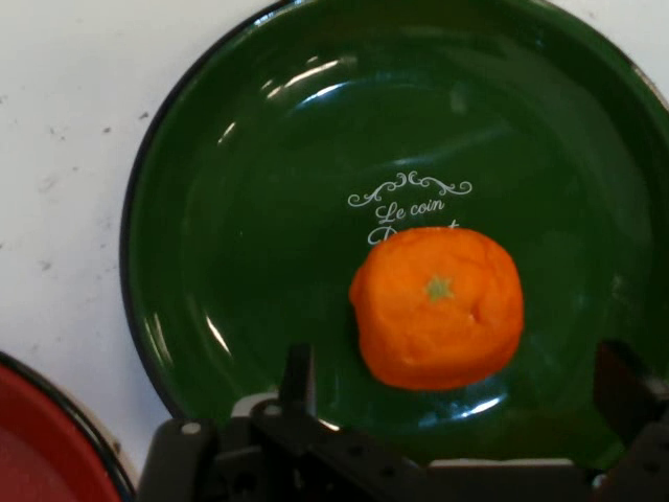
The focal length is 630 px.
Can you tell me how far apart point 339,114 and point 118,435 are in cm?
16.4

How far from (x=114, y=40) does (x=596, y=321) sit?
0.821 ft

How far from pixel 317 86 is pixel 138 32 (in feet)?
0.305

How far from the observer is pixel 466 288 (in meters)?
0.214

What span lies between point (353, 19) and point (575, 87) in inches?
3.87

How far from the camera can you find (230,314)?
0.260 m

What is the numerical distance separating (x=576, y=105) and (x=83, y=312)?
0.225 metres

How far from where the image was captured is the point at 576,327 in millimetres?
255

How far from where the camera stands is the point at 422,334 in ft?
0.699

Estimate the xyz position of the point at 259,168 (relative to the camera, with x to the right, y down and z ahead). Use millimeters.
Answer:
(-33, -36, 276)

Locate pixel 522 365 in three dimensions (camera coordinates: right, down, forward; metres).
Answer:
(0.074, 0.046, 0.253)

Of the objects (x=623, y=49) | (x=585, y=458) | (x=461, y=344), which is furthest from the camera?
(x=623, y=49)

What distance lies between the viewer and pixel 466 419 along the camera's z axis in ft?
0.816

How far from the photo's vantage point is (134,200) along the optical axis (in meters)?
0.249

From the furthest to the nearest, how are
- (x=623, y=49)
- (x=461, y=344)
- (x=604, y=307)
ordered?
(x=623, y=49)
(x=604, y=307)
(x=461, y=344)

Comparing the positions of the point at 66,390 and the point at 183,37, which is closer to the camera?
the point at 66,390

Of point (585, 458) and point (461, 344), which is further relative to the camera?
point (585, 458)

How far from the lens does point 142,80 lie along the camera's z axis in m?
0.297

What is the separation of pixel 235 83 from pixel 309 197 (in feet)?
0.191

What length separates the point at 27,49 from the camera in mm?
304

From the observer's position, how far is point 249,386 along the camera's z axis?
0.250m

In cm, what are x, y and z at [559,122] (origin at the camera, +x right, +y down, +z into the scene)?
(9.6, -5.4, 27.2)

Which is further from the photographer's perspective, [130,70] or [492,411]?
[130,70]
